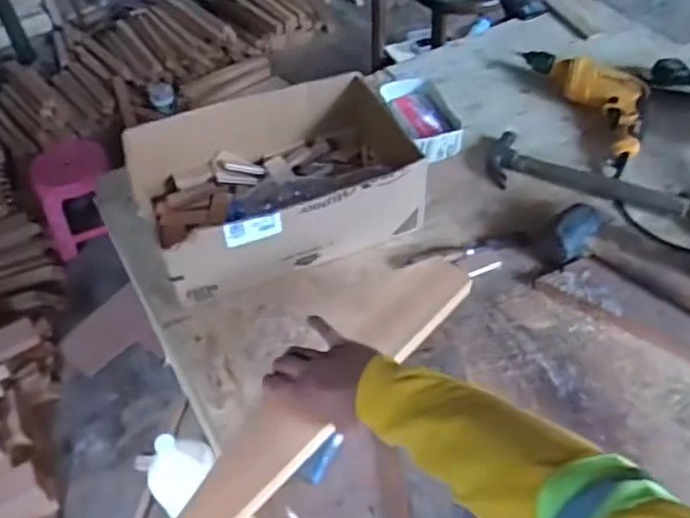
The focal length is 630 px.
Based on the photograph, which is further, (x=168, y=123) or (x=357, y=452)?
(x=168, y=123)

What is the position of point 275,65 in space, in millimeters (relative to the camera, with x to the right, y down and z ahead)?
(-289, -799, 2613)

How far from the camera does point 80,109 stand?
7.905 feet

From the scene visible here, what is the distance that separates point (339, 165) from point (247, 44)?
1796mm

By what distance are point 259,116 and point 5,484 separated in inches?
43.46

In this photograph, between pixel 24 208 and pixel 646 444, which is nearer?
pixel 646 444

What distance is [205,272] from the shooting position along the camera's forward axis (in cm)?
88.3

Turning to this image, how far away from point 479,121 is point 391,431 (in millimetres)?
771

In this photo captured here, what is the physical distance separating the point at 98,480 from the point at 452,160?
1145mm

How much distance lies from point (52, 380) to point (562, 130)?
1.439 m

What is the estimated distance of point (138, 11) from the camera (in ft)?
8.620

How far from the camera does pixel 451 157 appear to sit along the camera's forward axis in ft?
3.519

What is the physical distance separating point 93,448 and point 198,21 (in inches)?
67.26

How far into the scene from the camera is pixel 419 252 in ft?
3.140

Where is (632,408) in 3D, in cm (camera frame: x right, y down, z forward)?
(35.4, 18.3, 77.4)

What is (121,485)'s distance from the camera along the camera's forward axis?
4.893 ft

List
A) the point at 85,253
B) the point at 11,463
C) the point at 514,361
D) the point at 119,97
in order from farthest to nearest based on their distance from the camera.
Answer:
the point at 119,97 > the point at 85,253 > the point at 11,463 > the point at 514,361

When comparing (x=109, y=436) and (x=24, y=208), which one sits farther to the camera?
(x=24, y=208)

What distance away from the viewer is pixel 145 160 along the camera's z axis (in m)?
1.005

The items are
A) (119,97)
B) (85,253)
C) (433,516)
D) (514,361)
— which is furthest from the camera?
(119,97)

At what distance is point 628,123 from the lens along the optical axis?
1.053m

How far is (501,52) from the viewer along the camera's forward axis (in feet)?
4.164

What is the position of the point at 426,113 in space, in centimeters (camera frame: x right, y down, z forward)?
(14.5, -25.6, 111.2)
